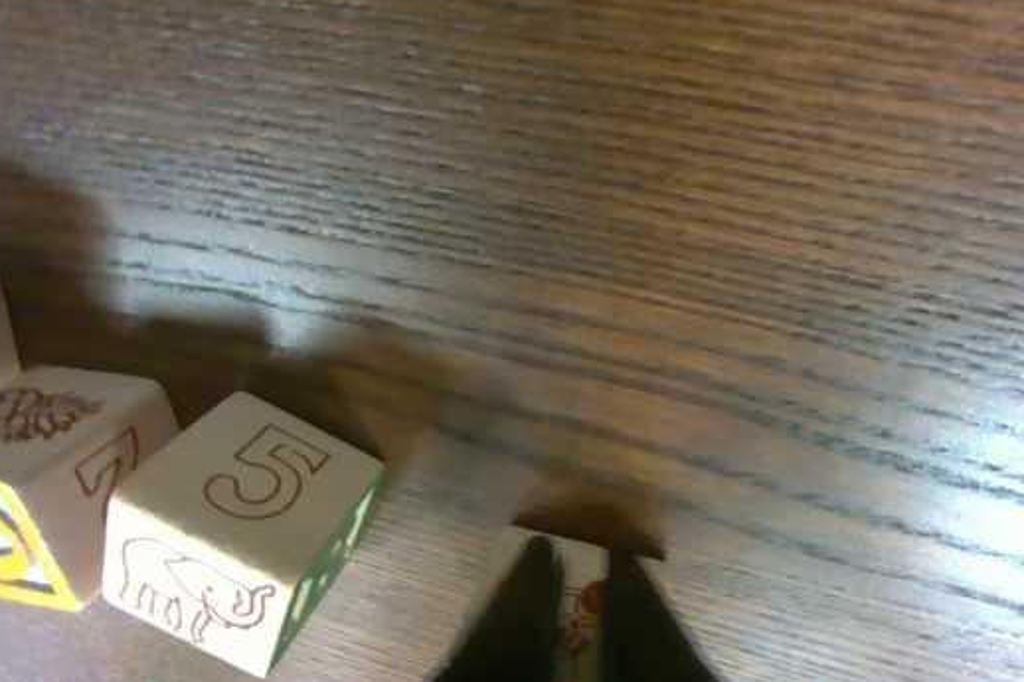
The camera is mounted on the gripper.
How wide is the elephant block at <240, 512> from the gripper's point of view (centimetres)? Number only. 3.5
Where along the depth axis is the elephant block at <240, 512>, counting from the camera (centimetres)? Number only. 10.0
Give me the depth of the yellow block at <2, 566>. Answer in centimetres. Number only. 10.9
